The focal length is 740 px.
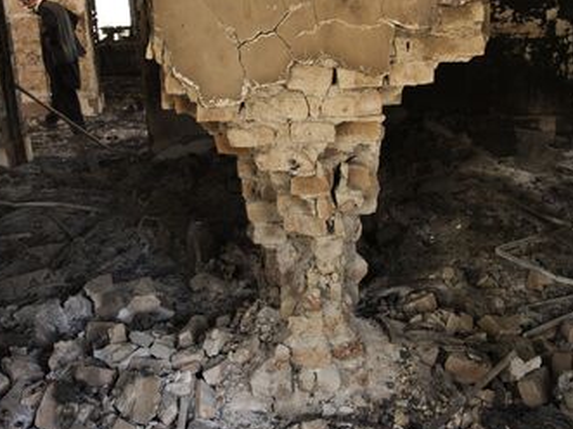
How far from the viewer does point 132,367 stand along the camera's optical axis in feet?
12.2

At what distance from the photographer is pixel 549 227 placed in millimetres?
5188

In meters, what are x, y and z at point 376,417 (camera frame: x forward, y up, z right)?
(3.42, -0.93, 0.41)

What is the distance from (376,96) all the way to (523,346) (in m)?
1.59

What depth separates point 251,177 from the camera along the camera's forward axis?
353cm

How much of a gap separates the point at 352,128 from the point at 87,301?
6.72ft

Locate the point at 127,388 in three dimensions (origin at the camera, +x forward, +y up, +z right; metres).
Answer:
(3.49, -0.81, -0.74)

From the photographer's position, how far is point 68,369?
3.77 meters

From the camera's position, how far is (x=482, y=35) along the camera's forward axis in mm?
3100

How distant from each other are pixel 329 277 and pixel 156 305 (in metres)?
1.23

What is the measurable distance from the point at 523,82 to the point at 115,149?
449cm

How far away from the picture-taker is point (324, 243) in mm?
3468

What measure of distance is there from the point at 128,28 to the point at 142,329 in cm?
977

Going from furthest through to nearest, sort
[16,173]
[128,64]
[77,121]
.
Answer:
1. [128,64]
2. [77,121]
3. [16,173]

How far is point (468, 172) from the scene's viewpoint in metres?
6.28

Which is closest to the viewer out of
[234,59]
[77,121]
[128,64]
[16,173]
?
[234,59]

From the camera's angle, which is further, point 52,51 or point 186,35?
point 52,51

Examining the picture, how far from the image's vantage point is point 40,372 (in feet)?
12.5

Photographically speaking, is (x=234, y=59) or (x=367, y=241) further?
(x=367, y=241)

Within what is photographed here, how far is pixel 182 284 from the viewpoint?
15.2 ft

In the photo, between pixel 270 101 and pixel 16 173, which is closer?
pixel 270 101

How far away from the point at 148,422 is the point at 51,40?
6.16 meters

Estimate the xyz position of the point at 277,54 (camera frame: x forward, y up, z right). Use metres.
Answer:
(3.07, 0.67, -0.04)
